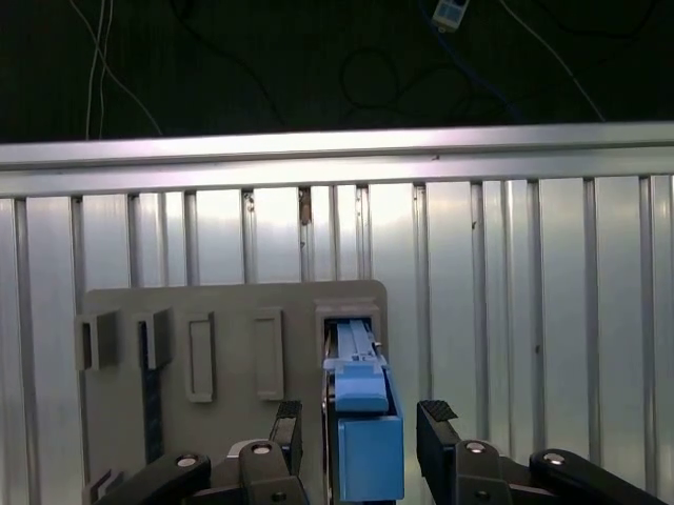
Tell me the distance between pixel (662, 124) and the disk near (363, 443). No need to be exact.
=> 309 mm.
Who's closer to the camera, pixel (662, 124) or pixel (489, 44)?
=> Pixel (662, 124).
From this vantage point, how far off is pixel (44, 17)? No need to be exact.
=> 1115 mm.
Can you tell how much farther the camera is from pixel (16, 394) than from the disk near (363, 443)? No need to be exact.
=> 159 mm.
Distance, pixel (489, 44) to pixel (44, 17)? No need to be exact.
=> 1195 mm.
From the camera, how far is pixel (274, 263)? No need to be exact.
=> 290 mm.
